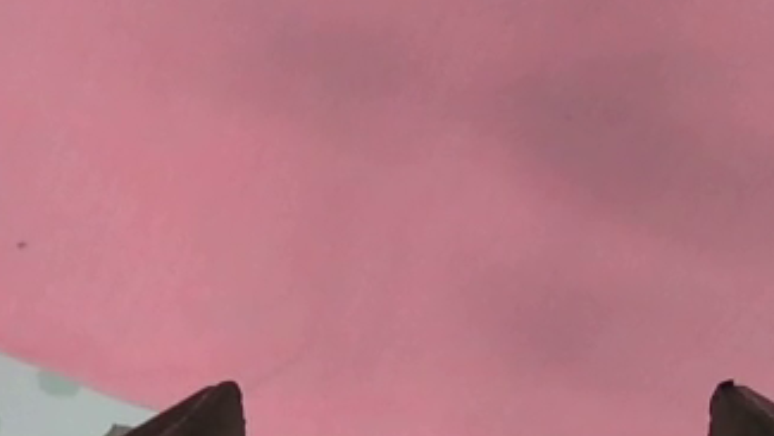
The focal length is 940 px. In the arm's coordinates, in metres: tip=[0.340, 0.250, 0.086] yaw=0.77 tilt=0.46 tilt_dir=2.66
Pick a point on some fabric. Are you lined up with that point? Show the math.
Fabric: at (494, 79)
Where the gripper would land: (526, 236)
Offset right in the image ≈ -0.007 m
Offset up in the image ≈ 0.036 m
Image right, in the arm's axes = (cos(yaw), sin(yaw)) = (cos(0.77), sin(0.77)) = (0.718, 0.696)
Image up, in the arm's axes = (-sin(yaw), cos(yaw)) = (-0.696, 0.718)
Move = offset right × image right + offset up × image up = -0.007 × (0.718, 0.696) + 0.036 × (-0.696, 0.718) = (-0.030, 0.021) m
Target = tip + move = (0.340, 0.250) + (-0.030, 0.021) = (0.310, 0.271) m
Distance to move = √((-0.030)² + 0.021²) = 0.037 m
Lined up (within 0.02 m)? 0.037 ≥ 0.02, so no
